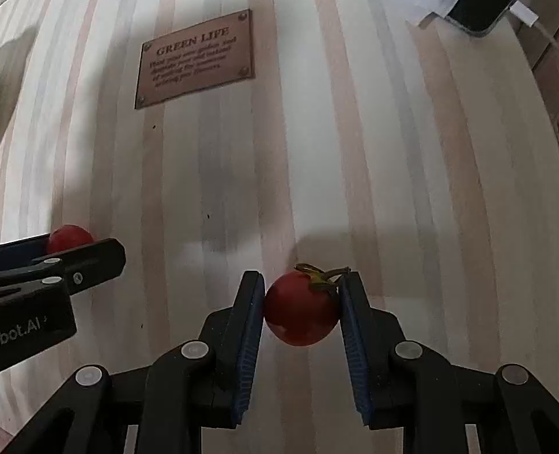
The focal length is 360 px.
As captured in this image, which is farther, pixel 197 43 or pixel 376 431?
pixel 197 43

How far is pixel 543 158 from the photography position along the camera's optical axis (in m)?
0.12

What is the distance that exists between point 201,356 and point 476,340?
11.1 centimetres

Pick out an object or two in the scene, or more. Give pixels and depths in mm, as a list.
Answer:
- stemmed tomato (300,307): 116 mm

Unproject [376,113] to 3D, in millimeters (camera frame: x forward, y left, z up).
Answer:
(148, -43, 50)

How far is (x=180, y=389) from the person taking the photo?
6.9 cm

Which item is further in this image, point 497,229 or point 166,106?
point 166,106

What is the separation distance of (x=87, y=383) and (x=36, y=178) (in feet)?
0.65

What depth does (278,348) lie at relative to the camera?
0.488 feet

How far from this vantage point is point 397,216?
14.1 centimetres

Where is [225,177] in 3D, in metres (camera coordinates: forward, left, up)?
(0.164, 0.025, 0.023)

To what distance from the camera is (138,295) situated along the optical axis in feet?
0.56

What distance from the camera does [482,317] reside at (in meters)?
0.13

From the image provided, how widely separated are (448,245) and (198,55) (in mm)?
160

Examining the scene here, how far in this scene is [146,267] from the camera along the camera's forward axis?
0.17 meters

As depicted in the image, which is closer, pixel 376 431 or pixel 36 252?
pixel 376 431

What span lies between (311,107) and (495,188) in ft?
0.30

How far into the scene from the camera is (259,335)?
0.354 feet
